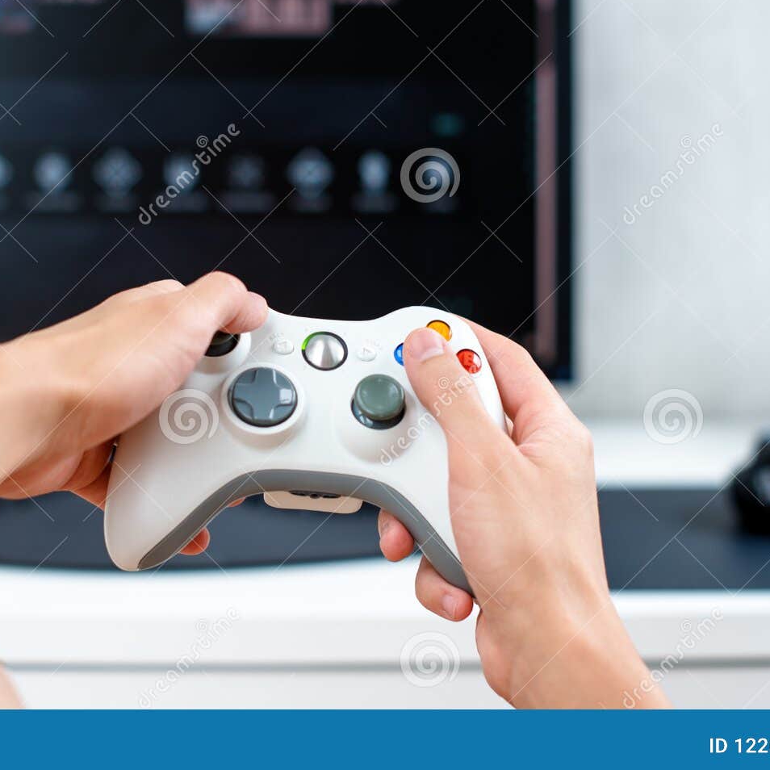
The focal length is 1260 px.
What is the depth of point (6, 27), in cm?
91.3
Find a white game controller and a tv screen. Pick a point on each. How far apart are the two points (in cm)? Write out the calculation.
White game controller: at (297, 433), depth ≈ 50.8 cm
Tv screen: at (181, 100), depth ≈ 91.7 cm
Offset across the image ≈ 22.2 cm
Depth offset = 91.7 − 50.8 = 40.9 cm
Straight-line distance = √(offset across the image² + depth offset²) = √(22.2² + 40.9²) = 46.5 cm
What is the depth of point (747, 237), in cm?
106.0
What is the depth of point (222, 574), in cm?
71.2
